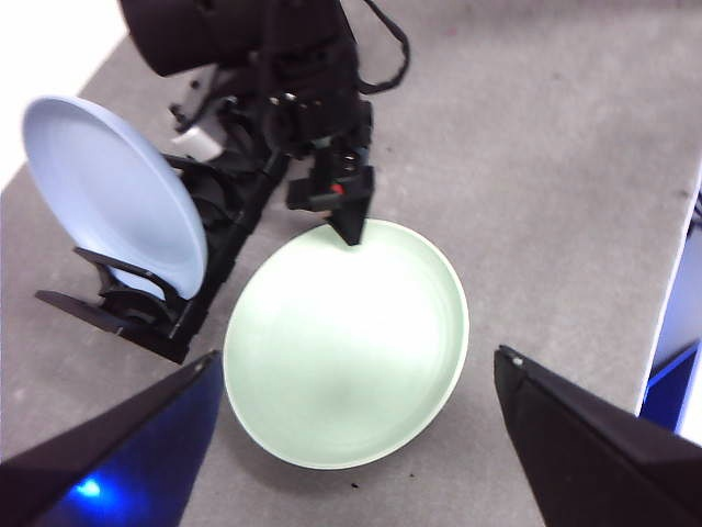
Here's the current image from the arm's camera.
Relative to the camera, the surface at x=85, y=464 sits at a depth of 7.8 cm.
Relative to the camera, the surface at x=111, y=505 sits at a depth of 8.3 cm.
Relative to the camera, the surface at x=256, y=416 sits at a depth of 38.8 cm.
